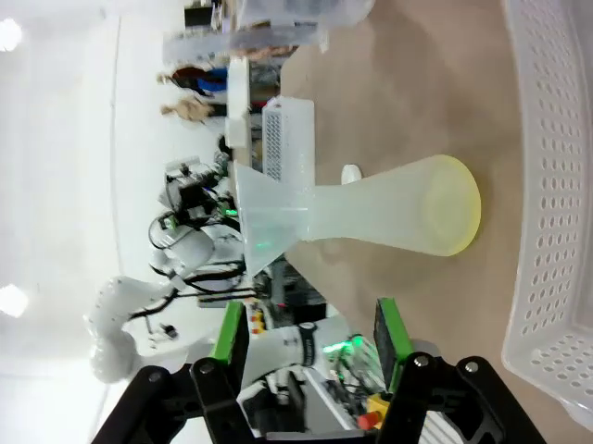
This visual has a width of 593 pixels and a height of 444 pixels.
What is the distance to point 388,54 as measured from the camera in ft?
1.337

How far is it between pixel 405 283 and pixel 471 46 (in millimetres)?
302

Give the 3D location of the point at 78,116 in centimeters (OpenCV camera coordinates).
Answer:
(-269.7, -138.1, 332.0)

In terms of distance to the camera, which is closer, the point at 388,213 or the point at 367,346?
the point at 388,213

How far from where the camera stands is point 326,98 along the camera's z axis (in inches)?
24.88

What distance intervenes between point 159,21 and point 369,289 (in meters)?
4.333

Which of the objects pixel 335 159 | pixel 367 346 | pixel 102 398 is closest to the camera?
pixel 335 159

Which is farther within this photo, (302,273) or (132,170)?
(132,170)

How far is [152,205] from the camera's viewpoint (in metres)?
3.912

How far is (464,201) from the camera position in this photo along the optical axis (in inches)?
11.25

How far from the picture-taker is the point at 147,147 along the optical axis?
146.97 inches

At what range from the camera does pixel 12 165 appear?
3092mm

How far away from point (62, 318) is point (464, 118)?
4.983m

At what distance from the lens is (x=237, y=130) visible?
1708 mm

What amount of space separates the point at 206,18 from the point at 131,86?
1.284 meters

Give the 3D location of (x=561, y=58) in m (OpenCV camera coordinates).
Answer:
(0.178, -0.116, 0.156)

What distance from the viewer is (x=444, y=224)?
0.986ft

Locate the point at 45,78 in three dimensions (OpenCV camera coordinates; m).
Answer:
(-3.158, -1.883, 3.024)

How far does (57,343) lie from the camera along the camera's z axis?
3.575 meters

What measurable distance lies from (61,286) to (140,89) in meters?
2.735

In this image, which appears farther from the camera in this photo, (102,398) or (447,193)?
(102,398)

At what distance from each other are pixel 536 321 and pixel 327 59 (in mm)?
587

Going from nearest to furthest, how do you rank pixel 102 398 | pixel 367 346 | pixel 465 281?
pixel 465 281 < pixel 367 346 < pixel 102 398
